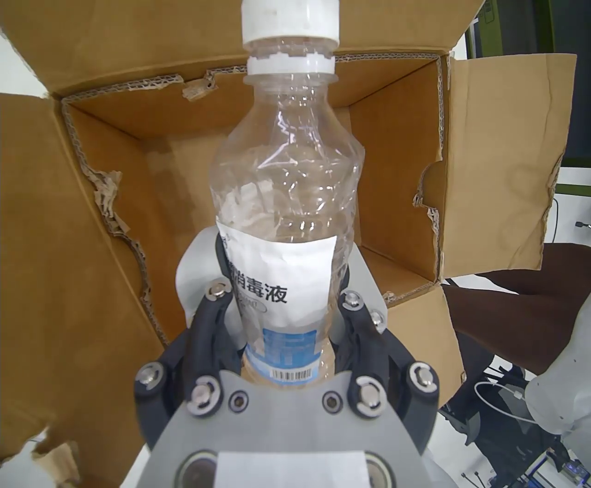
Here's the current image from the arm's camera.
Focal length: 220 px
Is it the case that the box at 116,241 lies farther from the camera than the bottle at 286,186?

yes

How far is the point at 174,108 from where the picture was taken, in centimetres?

Approximately 18 centimetres.

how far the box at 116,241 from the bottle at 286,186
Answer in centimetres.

I get 15 centimetres.

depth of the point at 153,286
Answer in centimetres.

Roughly 18 centimetres from the viewpoint.

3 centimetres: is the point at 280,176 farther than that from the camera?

yes

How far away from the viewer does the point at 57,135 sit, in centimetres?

Maybe 12 centimetres.

